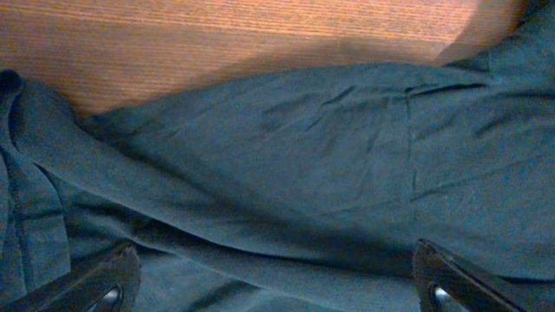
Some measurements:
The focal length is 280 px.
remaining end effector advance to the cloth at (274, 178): 11.1 centimetres.
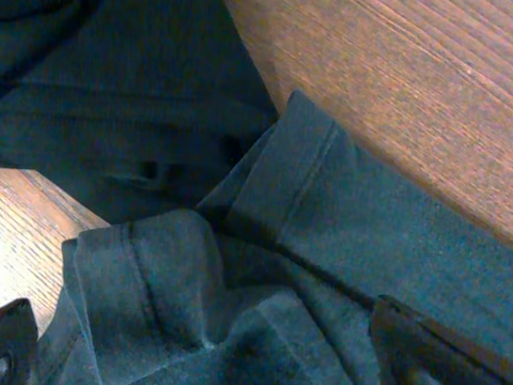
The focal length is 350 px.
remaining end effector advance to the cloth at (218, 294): 2.4 centimetres.
